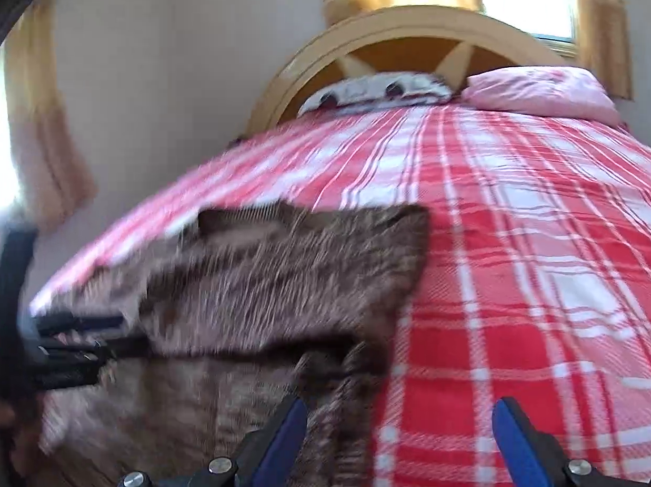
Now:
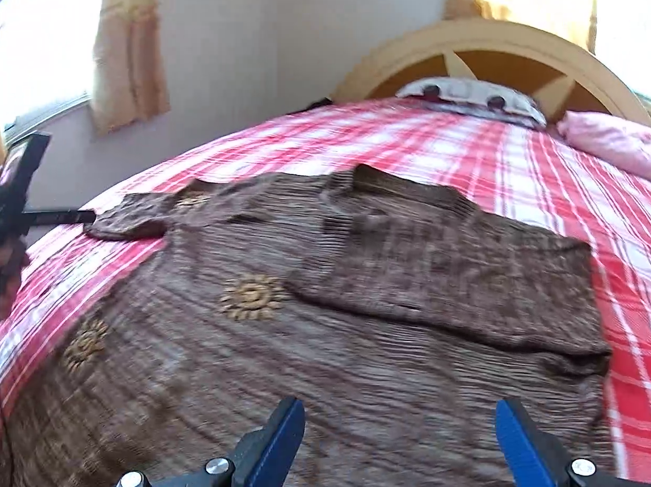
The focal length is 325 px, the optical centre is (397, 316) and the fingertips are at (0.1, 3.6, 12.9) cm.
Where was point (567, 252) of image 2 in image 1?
[393, 223]
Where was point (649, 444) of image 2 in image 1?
[459, 476]
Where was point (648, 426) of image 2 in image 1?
[462, 445]
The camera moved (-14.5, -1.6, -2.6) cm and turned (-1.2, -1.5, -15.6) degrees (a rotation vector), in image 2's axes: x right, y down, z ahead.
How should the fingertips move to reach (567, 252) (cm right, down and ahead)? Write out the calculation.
Match in image 1: (393, 223)
Lens distortion: too large to triangulate
Depth ≈ 28.5 cm
Right of the camera ≈ 16.7 cm
Down from the camera ≈ -6.2 cm
From the fingertips = (right, down, depth) − fingertips = (16.7, -6.2, 28.5) − (0.1, 3.6, 12.9) = (16.6, -9.8, 15.6) cm
Is that point where the fingertips would close? no
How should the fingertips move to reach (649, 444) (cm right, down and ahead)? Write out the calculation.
Match in image 1: (459, 476)
Lens distortion: too large to triangulate
Depth ≈ 14.1 cm
Right of the camera ≈ 15.3 cm
Down from the camera ≈ 7.8 cm
From the fingertips = (right, down, depth) − fingertips = (15.3, 7.8, 14.1) − (0.1, 3.6, 12.9) = (15.2, 4.2, 1.2) cm
Is that point where the fingertips would close? no
